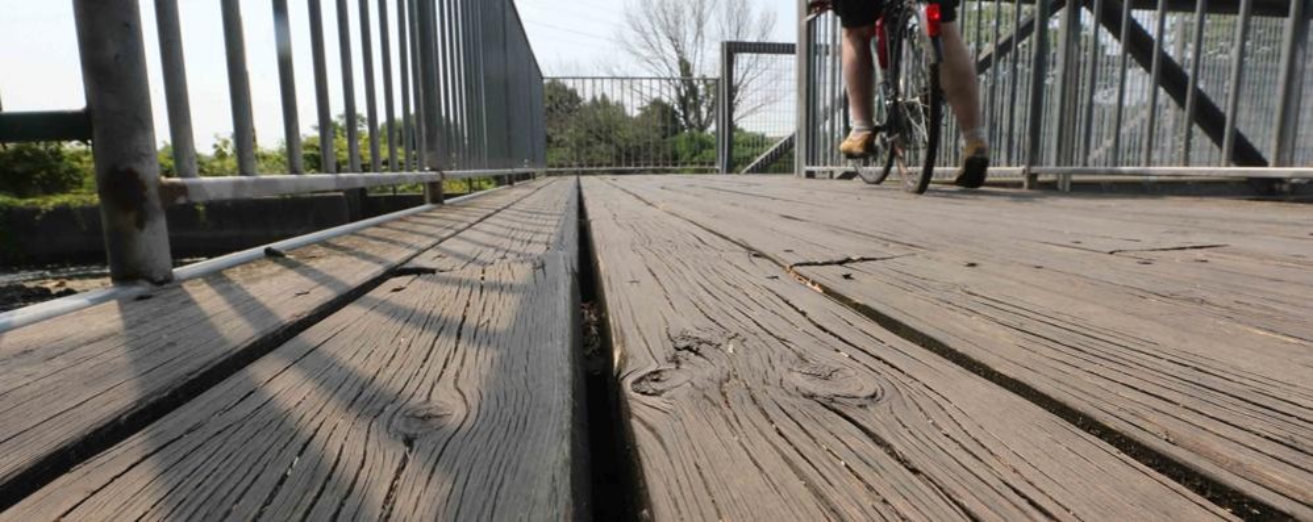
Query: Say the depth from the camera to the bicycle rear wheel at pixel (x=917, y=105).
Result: 301.5 cm
